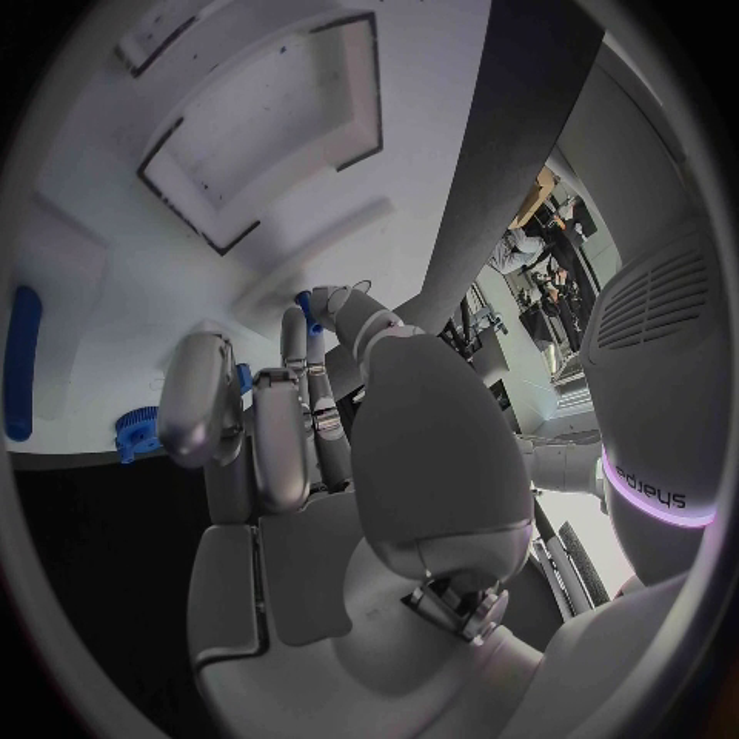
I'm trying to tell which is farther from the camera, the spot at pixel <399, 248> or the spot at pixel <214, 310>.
The spot at pixel <399, 248>
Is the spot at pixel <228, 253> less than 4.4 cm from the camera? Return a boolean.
False
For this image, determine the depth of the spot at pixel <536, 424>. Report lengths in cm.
262.8 cm
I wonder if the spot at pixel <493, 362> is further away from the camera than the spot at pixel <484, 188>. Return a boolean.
True
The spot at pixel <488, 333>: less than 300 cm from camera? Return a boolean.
True
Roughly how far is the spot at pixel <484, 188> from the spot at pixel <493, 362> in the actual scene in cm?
150.9 cm
